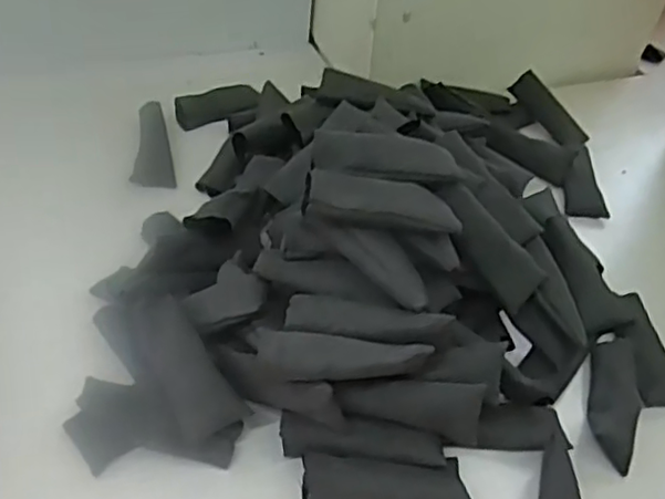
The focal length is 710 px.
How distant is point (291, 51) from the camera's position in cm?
91.3

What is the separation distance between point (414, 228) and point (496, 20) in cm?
52.4

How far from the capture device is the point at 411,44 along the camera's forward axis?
2.768ft

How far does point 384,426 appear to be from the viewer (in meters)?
0.462

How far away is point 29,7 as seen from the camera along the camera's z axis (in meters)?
0.933

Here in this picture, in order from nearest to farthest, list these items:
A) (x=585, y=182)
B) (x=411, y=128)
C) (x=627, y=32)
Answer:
(x=411, y=128), (x=585, y=182), (x=627, y=32)

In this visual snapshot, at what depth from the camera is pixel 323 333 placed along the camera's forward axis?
1.469 feet

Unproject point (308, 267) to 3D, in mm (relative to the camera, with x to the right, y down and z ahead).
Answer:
(-17, 12, 485)

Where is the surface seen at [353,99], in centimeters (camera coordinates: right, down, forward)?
(1.8, -13.1, 61.7)

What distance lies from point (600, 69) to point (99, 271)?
0.721 metres

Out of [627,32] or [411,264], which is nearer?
[411,264]

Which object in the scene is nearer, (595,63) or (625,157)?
(625,157)

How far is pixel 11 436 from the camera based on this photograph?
0.472 m

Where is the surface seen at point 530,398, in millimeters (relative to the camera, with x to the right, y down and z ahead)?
(144, 108, 512)

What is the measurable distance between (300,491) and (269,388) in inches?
2.85

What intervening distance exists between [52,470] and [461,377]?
0.894 ft

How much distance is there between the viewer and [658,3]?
0.908 metres

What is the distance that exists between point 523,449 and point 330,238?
195 millimetres

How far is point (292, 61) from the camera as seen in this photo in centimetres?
88.5

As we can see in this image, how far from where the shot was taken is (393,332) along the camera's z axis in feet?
1.441

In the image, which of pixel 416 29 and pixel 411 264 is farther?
pixel 416 29

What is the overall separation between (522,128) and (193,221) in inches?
17.59

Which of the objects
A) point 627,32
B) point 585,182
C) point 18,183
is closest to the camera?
point 18,183
